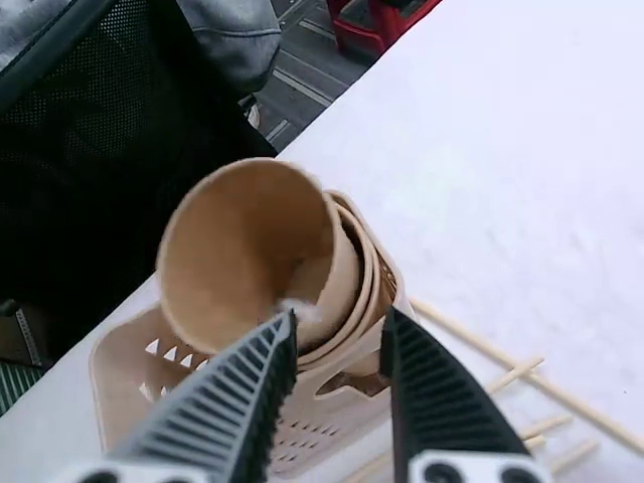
**Question:** Between the point at [55, 89] and the tan basket @ [132, 361], what's the distance? (Unit: millimeters) Roughly is fine. Number only.
**Answer:** 338

**Question:** Estimate the distance from the camera to the tan basket @ [132, 361]. (Unit: millimeters) Roughly is fine. Number only.
**Answer:** 237

**Question:** If you measured from the camera, would the point at [615, 129] or the point at [305, 249] be closer?
**Answer:** point at [305, 249]

**Question:** Tell me the distance from the viewpoint to the point at [434, 65]. (Unit: millimeters) Roughly is fine. Number only.
**Answer:** 443

**Question:** whats closer to the camera the point at [184, 152] or the point at [63, 363]
**Answer:** point at [63, 363]

